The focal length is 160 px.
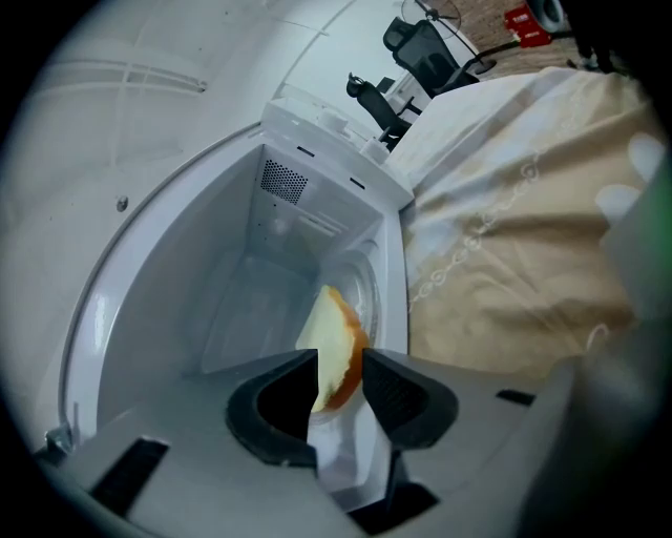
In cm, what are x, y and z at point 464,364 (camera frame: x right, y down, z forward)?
(10.7, 8.2, 10.1)

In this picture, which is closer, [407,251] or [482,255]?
[482,255]

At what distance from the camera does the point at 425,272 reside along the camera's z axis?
0.578 ft

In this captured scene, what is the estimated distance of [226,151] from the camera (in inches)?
4.44

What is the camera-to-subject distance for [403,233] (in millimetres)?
233

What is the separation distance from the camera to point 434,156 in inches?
8.85

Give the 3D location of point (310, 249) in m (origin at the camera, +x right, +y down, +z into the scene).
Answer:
(-0.055, -0.036, 0.296)

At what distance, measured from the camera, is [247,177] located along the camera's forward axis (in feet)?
0.52

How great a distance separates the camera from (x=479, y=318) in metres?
0.11

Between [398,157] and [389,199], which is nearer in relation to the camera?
[389,199]

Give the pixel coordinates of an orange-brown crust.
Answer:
[356,347]

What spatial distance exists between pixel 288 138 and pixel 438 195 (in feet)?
0.72

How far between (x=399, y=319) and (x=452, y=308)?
5.4 centimetres

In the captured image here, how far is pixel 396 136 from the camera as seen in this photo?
1.26m

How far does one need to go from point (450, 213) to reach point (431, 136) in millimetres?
254

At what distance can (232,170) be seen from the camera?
120 mm

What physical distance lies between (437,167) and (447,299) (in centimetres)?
20.9

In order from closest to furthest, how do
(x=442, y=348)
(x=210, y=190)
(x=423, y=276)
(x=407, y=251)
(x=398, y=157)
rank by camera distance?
(x=210, y=190)
(x=442, y=348)
(x=423, y=276)
(x=407, y=251)
(x=398, y=157)
